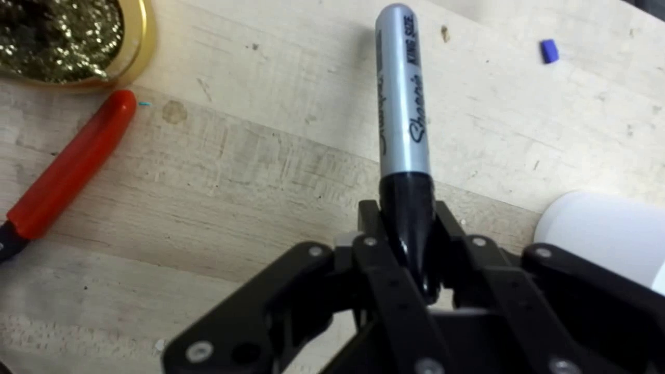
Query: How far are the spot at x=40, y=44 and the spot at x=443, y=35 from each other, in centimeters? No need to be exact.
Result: Measured in 3D, the distance from the spot at x=40, y=44 to the spot at x=443, y=35 is 19 centimeters.
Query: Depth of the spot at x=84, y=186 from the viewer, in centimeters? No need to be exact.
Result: The range from the camera to the spot at x=84, y=186 is 20 centimeters.
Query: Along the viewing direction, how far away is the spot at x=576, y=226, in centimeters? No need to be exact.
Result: Measured from the camera, the spot at x=576, y=226 is 22 centimeters away.
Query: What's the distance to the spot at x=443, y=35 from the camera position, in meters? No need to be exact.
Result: Along the camera's viewing axis, the spot at x=443, y=35 is 0.21 meters out.
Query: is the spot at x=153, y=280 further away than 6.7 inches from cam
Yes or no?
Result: yes
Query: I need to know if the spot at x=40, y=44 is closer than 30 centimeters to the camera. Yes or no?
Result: yes
